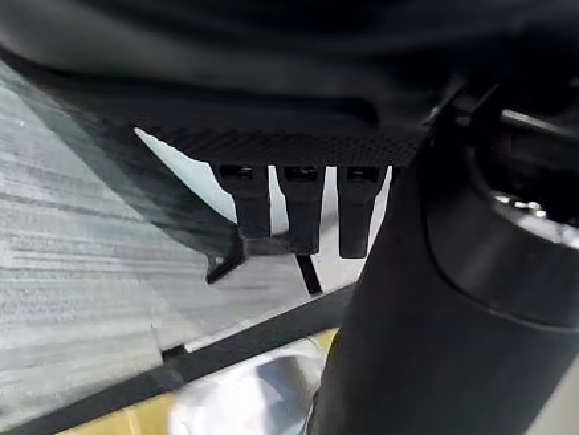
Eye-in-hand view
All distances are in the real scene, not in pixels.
[INFO] Euclidean the spot at pixel column 435, row 434–the spot at pixel column 56, row 19: 0.088 meters
[INFO] the spot at pixel column 386, row 427 depth: 0.078 meters
[INFO] farther object (the spot at pixel column 530, row 291 | the spot at pixel column 229, row 150): the spot at pixel column 229, row 150
[INFO] the spot at pixel column 386, row 427 to the spot at pixel column 229, row 150 straight line: 0.063 meters
[INFO] dist the spot at pixel column 530, row 291 to the spot at pixel column 489, row 263: 0.008 meters
[INFO] camera-to-spot at pixel column 56, row 19 distance: 0.052 meters
[INFO] the spot at pixel column 504, row 340 z distance from camera: 0.061 meters
